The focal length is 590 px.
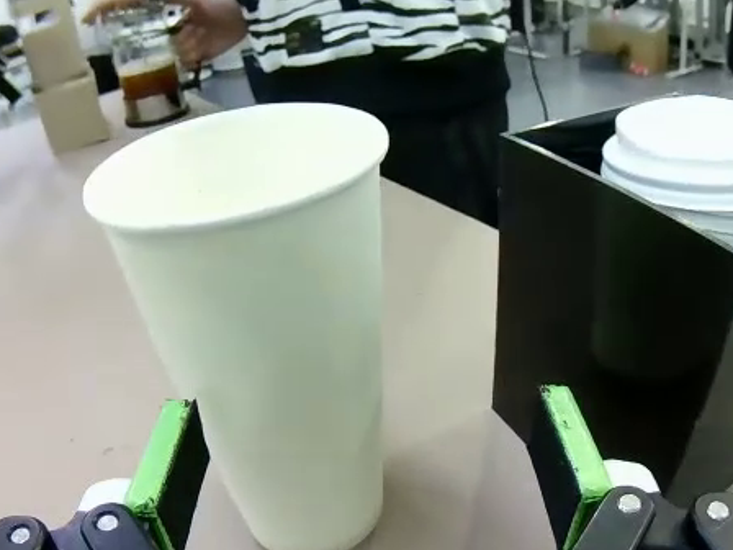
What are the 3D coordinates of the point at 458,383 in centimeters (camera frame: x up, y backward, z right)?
(-5.7, -30.5, 4.8)

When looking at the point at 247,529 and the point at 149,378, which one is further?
the point at 149,378

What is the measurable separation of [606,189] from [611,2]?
4.731 metres

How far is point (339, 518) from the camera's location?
208 mm

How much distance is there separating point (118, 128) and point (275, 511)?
2.455ft

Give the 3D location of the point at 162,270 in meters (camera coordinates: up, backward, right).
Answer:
(0.001, -0.136, -0.048)

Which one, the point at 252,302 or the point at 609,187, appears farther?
the point at 609,187

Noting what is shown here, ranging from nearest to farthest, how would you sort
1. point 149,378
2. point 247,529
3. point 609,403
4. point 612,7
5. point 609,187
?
point 609,187
point 609,403
point 247,529
point 149,378
point 612,7

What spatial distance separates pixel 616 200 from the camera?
16.4cm

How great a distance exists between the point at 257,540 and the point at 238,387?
113 millimetres

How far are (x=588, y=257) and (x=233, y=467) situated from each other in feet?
0.440

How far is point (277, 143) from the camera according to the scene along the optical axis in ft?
0.647

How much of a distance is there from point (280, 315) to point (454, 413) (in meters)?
0.167

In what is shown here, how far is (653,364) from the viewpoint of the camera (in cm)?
16.9

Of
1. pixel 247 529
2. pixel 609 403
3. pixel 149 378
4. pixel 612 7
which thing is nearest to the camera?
pixel 609 403

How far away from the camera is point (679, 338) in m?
0.155

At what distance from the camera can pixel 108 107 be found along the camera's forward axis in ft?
3.028

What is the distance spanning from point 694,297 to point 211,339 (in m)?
0.129

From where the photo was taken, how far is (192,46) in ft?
2.539

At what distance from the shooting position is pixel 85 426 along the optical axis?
297mm

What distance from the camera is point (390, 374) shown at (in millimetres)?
316

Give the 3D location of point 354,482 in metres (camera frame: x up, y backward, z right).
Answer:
(-0.072, -0.200, -0.004)
